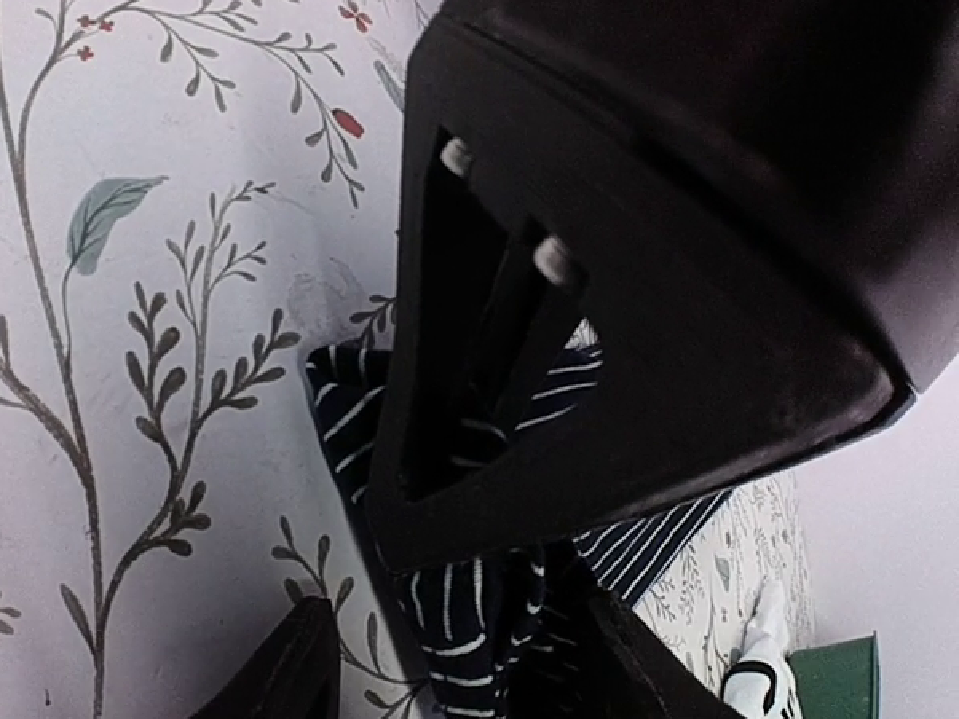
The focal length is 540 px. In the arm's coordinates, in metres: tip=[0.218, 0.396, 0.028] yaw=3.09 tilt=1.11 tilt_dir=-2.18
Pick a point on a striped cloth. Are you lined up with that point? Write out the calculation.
Striped cloth: at (489, 617)
Spot straight below the gripper: (458, 619)
Error right in the picture ≈ -0.009 m (measured parallel to the ground, though from here the point appears right of the landing spot)
Error up in the picture ≈ 0.003 m
Picture right, in the arm's axes = (cos(yaw), sin(yaw)) = (cos(3.09), sin(3.09)) = (-0.999, 0.052)
Picture up, in the arm's axes = (-sin(yaw), cos(yaw)) = (-0.052, -0.999)
Move = error right * picture right + error up * picture up = -0.009 * (-0.999, 0.052) + 0.003 * (-0.052, -0.999) = (0.009, -0.003) m
Goal = tip + move = (0.218, 0.396) + (0.009, -0.003) = (0.227, 0.393) m
Distance to move = sqrt(0.009^2 + (-0.003)^2) = 0.009 m
Lined up (within 0.02 m)? 0.009 < 0.02, so yes
